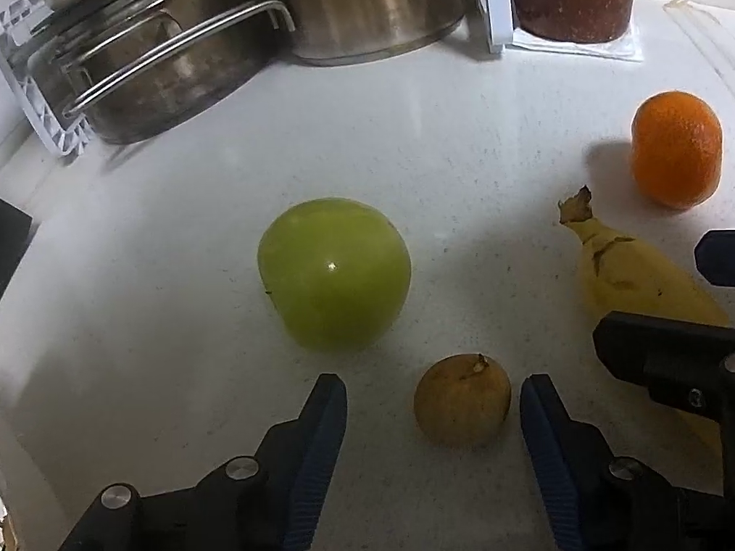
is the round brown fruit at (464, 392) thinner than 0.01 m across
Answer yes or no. No
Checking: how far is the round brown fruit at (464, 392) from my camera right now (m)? 0.109
